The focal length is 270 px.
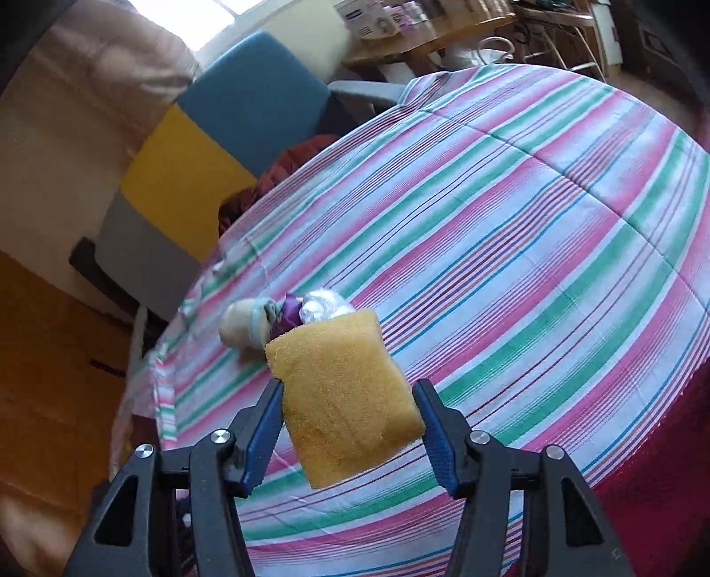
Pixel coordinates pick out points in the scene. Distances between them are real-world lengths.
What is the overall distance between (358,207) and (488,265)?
17.4cm

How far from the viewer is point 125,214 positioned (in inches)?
28.58

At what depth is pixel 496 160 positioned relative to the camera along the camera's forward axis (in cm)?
21.7

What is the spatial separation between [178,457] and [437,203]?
27.0cm

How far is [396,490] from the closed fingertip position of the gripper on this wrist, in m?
0.097

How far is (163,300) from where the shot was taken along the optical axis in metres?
0.985

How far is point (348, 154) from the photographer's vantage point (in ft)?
1.217

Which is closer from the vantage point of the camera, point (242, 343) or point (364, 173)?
point (242, 343)

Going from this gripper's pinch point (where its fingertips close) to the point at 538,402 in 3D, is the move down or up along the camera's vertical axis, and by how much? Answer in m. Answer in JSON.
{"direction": "down", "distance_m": 0.020}

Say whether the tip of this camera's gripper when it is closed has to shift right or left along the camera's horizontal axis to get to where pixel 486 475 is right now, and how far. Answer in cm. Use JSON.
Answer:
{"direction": "right", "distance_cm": 3.5}

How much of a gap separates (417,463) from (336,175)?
36.6cm

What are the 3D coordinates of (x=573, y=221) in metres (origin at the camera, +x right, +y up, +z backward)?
(0.179, 0.070, -0.153)

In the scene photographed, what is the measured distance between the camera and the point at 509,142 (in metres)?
0.214

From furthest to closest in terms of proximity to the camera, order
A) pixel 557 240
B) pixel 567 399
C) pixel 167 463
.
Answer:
pixel 557 240 → pixel 567 399 → pixel 167 463

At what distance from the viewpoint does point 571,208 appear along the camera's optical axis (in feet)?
0.513

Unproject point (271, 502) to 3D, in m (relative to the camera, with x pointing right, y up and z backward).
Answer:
(-0.073, -0.182, -0.203)

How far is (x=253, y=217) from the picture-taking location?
414 mm

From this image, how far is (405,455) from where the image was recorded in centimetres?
16.6

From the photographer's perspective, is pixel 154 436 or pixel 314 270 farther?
pixel 154 436

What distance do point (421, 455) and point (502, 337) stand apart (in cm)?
9.6

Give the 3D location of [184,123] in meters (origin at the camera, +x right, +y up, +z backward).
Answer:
(-0.531, 0.602, -0.607)

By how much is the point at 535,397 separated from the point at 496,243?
0.120 metres

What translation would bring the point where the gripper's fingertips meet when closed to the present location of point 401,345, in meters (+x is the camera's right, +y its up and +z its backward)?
(0.039, 0.009, -0.076)

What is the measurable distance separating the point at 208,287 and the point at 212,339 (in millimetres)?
91

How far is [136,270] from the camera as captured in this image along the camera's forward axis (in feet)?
2.850

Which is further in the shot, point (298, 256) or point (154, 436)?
point (154, 436)

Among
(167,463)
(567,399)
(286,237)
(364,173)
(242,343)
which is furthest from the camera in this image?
(286,237)
